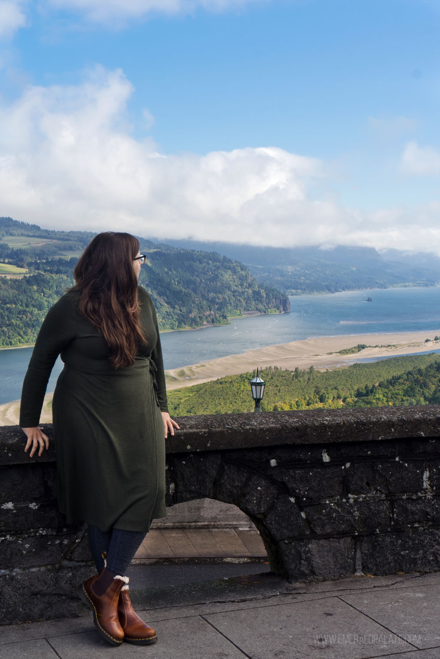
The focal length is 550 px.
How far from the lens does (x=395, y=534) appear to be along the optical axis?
294 centimetres

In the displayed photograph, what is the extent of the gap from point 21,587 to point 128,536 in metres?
0.63

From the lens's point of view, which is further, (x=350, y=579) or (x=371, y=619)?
(x=350, y=579)

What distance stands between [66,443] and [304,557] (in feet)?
4.69

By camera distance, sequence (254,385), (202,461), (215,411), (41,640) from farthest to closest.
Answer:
(215,411)
(254,385)
(202,461)
(41,640)

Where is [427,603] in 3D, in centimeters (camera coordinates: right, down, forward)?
(98, 130, 258)

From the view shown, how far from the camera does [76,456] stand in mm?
2301

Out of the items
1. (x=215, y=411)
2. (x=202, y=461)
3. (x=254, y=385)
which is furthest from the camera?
(x=215, y=411)

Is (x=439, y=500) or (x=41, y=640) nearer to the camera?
(x=41, y=640)

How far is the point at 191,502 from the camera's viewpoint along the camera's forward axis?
8773 millimetres

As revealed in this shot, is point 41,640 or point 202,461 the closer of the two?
point 41,640

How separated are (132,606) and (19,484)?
0.75 metres

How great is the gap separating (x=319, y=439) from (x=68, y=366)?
1.32 metres

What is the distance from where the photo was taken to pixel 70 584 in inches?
100

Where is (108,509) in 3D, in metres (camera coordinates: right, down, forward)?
(-0.46, 0.75, 2.28)

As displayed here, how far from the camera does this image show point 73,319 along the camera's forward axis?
88.7 inches

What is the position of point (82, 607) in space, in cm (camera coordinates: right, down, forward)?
(-65, 131, 256)

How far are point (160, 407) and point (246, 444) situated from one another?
48 cm

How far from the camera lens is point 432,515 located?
296 cm

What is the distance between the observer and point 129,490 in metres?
2.29

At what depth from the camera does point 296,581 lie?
9.39 feet

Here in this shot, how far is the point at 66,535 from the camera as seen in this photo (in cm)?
256

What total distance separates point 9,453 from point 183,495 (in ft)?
2.78
